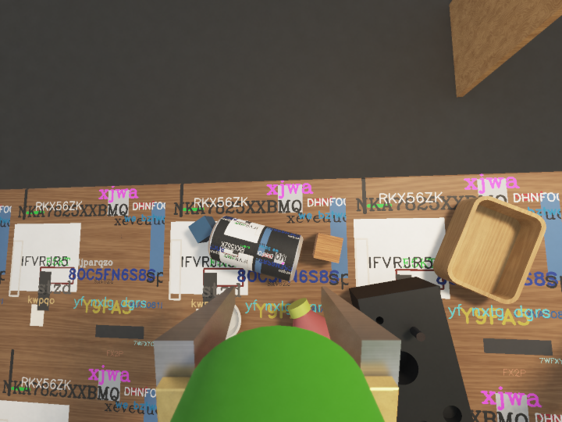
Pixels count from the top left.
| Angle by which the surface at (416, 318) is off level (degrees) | 0 |
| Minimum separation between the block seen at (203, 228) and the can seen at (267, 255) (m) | 0.008 |
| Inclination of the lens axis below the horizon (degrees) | 83 |
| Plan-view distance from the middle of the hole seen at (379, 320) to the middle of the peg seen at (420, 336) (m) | 0.041 |
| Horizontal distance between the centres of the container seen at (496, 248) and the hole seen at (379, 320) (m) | 0.179 |
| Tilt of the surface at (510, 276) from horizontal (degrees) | 90 |
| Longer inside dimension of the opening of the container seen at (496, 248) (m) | 0.114 |
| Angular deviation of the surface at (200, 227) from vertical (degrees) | 90 |
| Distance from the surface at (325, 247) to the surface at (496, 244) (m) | 0.243 |
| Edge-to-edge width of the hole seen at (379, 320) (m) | 0.009 |
